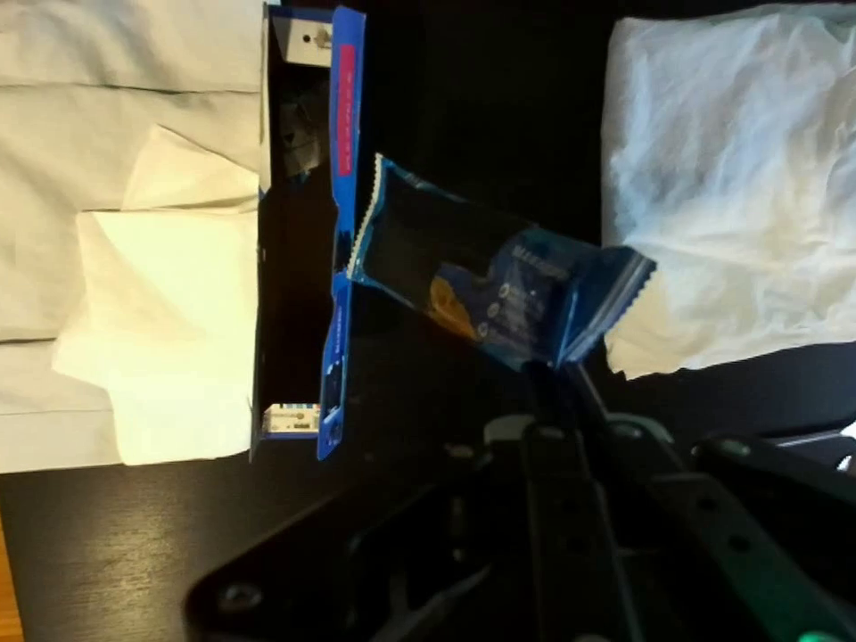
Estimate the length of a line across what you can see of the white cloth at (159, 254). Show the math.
Actual span ≈ 21.6 cm
Edge pixels: (147, 463), (167, 130)
Span in the image = √((167 − 147)² + (463 − 130)²) = 334 px
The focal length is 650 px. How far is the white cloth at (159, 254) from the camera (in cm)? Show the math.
Depth = focal length × actual span ÷ span in the image = 650 × 21.6 ÷ 334 = 42.0 cm
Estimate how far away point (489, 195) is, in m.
0.46
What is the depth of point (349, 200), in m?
0.28
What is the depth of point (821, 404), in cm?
58.5
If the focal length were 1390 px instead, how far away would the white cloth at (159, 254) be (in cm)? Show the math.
Depth = focal length × actual span ÷ span in the image = 1390 × 21.6 ÷ 334 = 89.9 cm
